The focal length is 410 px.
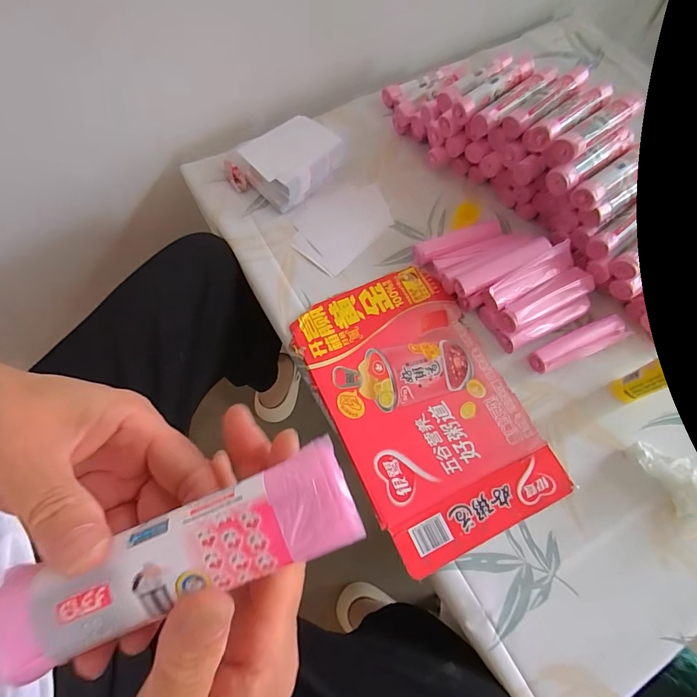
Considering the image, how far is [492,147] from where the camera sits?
1.693 feet

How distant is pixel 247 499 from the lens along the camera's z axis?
5.44 inches

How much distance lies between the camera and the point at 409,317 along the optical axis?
0.510 m

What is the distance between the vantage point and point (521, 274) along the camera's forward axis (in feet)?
1.558

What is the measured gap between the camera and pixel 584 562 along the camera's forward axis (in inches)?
16.07

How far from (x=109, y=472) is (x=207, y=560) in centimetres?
7.9

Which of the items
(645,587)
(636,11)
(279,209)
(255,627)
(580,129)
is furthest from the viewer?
(636,11)

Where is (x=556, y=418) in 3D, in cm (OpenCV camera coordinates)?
(23.8, 8.0, 46.7)

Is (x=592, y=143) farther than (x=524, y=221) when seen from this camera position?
No

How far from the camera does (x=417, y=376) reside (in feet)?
1.578

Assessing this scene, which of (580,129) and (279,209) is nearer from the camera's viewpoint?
(580,129)

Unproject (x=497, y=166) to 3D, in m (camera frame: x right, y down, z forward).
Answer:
(0.190, -0.233, 0.525)

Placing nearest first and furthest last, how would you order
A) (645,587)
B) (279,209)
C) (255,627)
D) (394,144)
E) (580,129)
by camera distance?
1. (255,627)
2. (645,587)
3. (580,129)
4. (279,209)
5. (394,144)

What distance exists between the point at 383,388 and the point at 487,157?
12.80 inches

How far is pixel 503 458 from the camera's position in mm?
443

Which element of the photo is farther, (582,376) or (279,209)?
(279,209)

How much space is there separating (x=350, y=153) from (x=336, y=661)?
609 mm

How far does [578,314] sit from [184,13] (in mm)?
532

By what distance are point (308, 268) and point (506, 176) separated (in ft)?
0.944

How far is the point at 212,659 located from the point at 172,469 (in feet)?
0.236

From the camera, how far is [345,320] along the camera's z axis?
507mm

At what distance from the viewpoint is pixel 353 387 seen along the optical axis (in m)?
0.472

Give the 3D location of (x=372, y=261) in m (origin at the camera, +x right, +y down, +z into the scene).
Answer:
(0.032, -0.115, 0.541)
